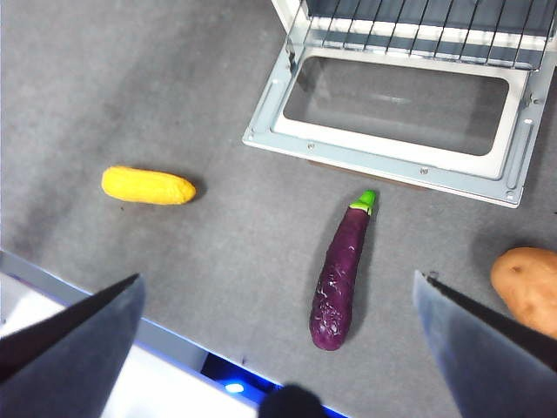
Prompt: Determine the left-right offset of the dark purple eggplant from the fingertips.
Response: Just about 5.2 centimeters right.

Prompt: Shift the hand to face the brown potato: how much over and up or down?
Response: The offset is 19.7 centimeters right and 10.6 centimeters down.

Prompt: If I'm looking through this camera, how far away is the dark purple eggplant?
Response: I'd estimate 38.7 centimeters.

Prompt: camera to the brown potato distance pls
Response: It's 32.4 centimeters away.

